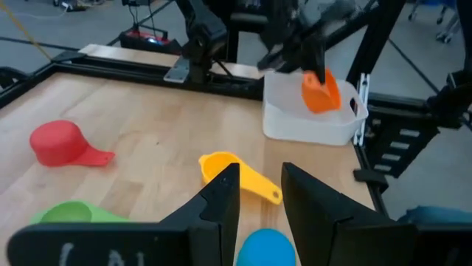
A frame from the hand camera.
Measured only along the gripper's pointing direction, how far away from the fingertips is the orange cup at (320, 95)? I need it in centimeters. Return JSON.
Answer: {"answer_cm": 34.7}
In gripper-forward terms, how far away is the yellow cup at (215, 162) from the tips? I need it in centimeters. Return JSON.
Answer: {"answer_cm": 25.2}
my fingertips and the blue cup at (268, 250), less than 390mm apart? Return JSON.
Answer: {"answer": true}
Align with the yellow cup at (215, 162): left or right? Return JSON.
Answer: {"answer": "left"}
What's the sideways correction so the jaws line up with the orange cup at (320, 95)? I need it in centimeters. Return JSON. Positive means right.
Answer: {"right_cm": 14.2}
